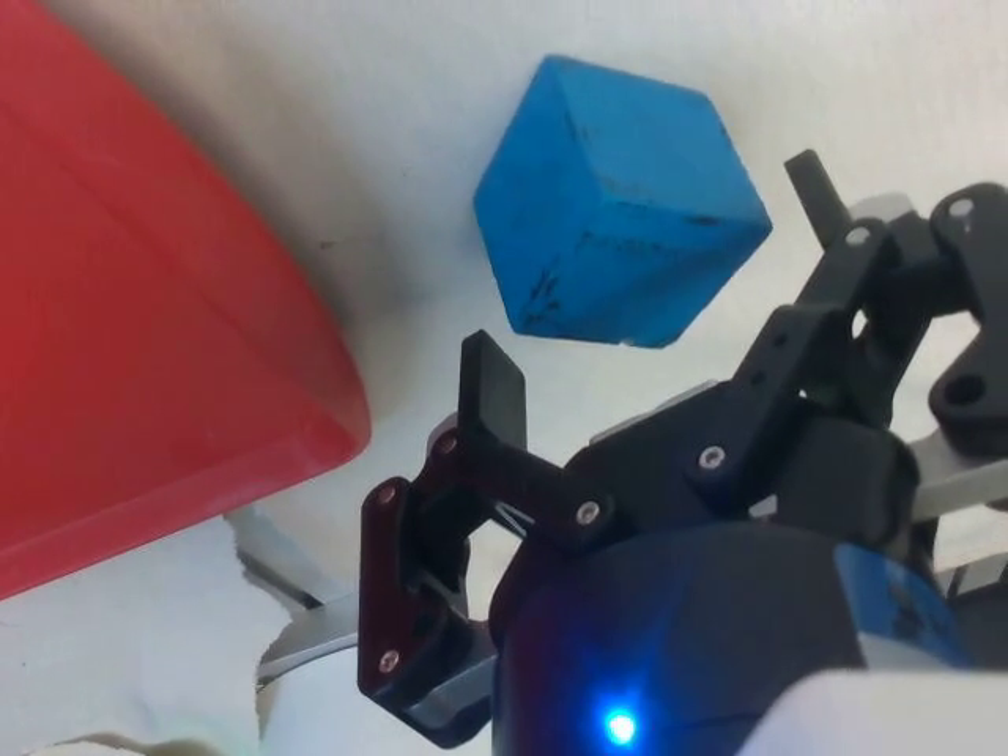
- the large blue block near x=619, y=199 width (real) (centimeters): 7.5
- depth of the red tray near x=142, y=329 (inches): 10.9
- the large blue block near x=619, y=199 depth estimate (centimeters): 20.9
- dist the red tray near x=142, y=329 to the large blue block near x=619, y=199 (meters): 0.148
